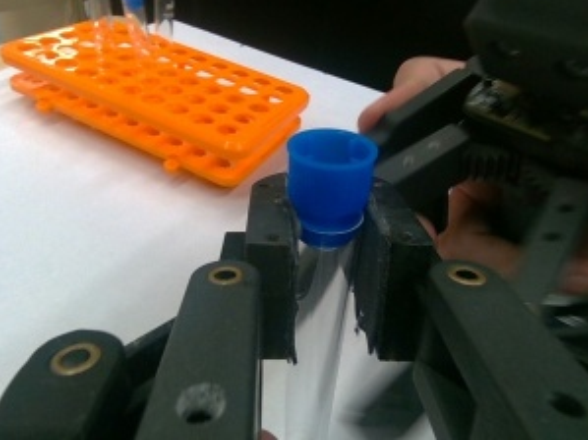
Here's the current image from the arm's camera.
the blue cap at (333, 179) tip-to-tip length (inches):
1
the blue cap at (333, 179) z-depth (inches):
3
